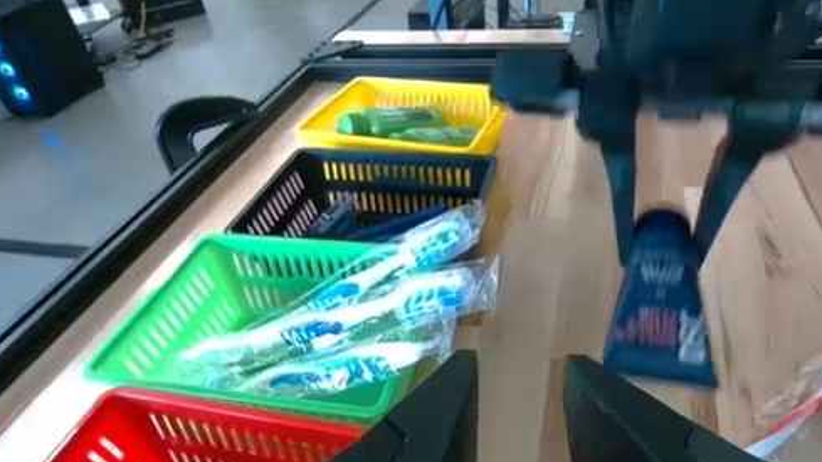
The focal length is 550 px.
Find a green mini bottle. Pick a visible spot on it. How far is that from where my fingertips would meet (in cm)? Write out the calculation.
Where the fingertips would meet: at (522, 387), depth ~ 11.0 cm
Green mini bottle: at (370, 121), depth ~ 43.1 cm
Forward = object depth - fingertip depth = 43.1 - 11.0 = 32.1 cm
Right of the fingertips ~ -9.1 cm
Down from the fingertips ~ -15.4 cm
Straight-line distance = sqrt(forward**2 + right**2 + down**2) = sqrt(32.1**2 + (-9.1)**2 + (-15.4)**2) = 36.7 cm
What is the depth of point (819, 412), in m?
0.271
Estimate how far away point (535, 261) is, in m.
0.379
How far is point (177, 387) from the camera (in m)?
0.244
